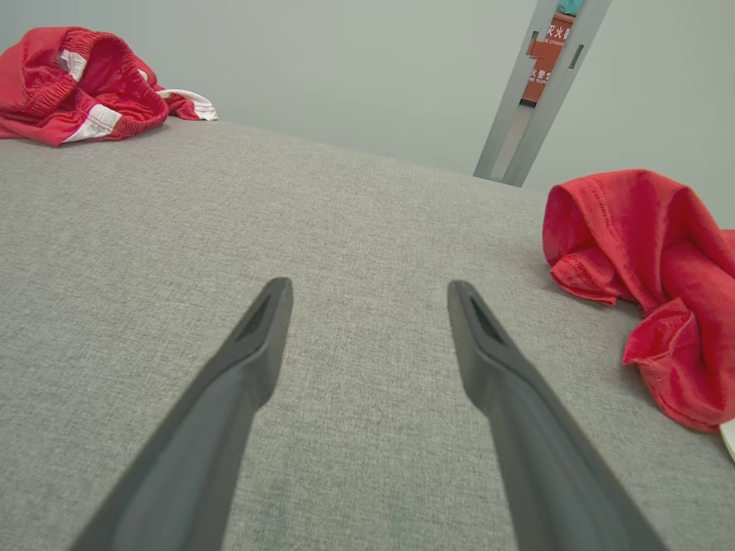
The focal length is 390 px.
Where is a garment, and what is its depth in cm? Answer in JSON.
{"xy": [67, 89], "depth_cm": 33.1}
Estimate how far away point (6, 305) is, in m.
0.191
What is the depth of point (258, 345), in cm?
8.1
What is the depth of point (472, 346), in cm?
8.1
